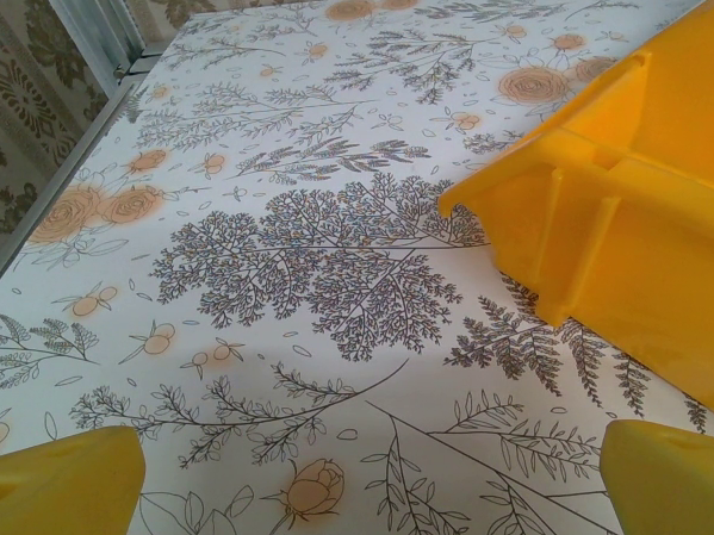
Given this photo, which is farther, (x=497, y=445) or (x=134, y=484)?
(x=497, y=445)

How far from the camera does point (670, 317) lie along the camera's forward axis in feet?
0.426

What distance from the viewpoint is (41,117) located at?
14.37 inches

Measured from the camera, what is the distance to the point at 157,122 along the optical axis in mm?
310

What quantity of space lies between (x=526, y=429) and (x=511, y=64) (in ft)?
0.769

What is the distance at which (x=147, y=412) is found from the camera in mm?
176

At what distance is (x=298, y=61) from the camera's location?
33.5 centimetres

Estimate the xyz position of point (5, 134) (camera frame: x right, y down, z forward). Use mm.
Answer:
(-253, -96, 334)

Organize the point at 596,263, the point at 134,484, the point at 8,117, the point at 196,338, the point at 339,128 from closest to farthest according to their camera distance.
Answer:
the point at 134,484, the point at 596,263, the point at 196,338, the point at 339,128, the point at 8,117

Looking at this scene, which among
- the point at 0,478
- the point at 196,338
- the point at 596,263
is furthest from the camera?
the point at 196,338

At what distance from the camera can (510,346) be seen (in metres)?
0.171

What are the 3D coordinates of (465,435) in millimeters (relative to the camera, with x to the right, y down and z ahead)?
(36, 56, 154)

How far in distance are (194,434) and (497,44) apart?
29.7 cm

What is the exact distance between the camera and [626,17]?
0.310m

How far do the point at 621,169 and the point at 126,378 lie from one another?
0.615ft

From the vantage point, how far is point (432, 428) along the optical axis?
15.7 centimetres

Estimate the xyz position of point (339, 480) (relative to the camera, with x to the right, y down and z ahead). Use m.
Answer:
(-0.006, 0.070, 0.150)

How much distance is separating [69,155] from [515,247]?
1.119ft

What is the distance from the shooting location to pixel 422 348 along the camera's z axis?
0.176 m

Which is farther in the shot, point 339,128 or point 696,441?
point 339,128

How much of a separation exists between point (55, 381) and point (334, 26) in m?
0.310

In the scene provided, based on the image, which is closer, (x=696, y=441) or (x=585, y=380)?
(x=696, y=441)

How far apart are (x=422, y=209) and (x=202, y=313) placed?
0.112m
